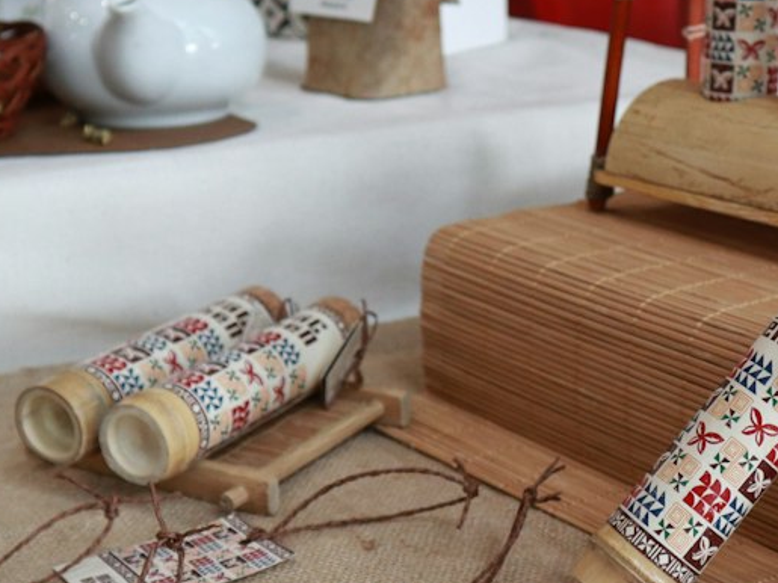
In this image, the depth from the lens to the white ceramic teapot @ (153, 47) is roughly 134 cm.
